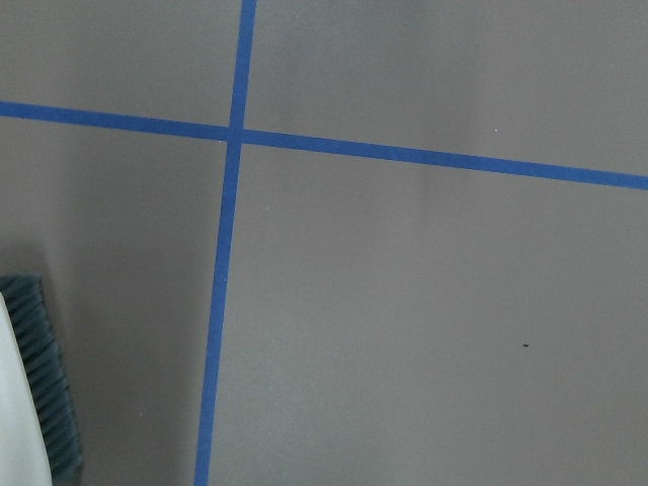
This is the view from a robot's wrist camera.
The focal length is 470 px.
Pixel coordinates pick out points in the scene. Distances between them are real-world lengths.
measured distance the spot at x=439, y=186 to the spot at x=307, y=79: 12.4 cm.
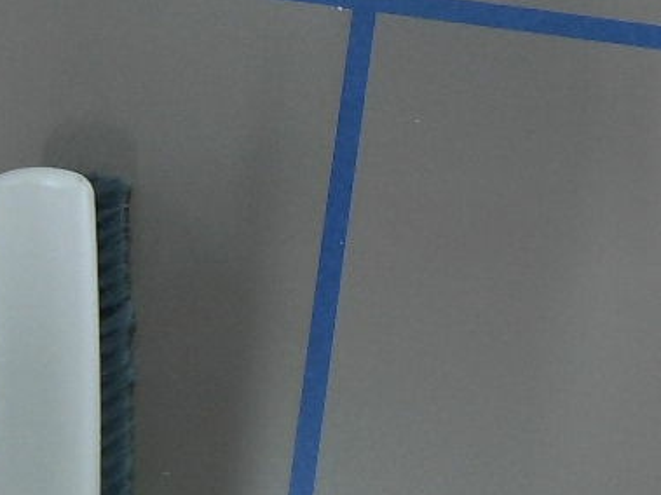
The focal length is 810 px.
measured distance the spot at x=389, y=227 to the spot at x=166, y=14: 12.9 cm.
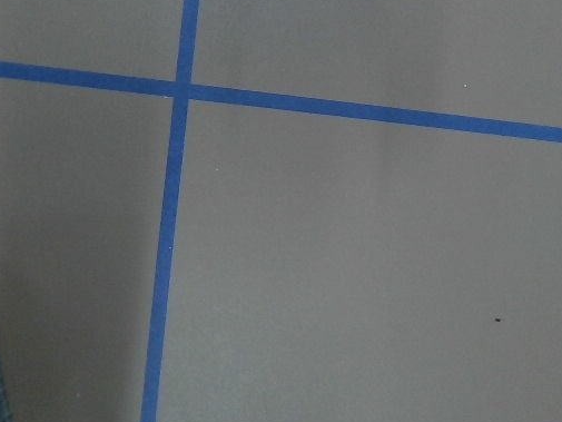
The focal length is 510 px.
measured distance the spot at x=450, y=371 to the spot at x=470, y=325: 3.5 cm.
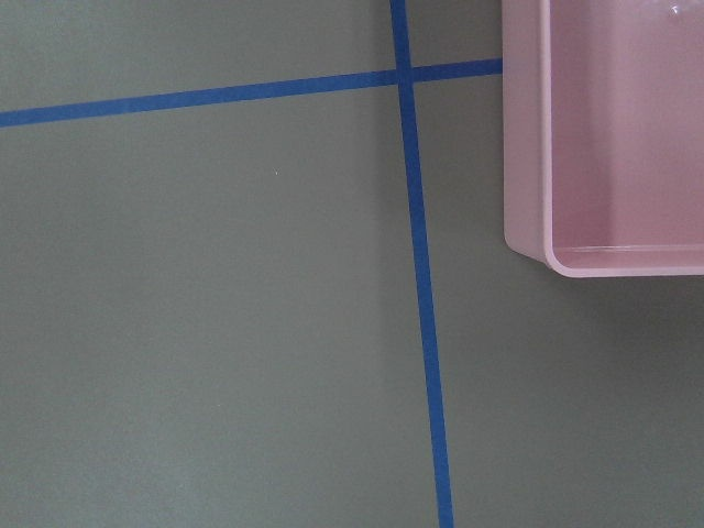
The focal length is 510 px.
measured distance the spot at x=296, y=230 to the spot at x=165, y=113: 11.6 cm.
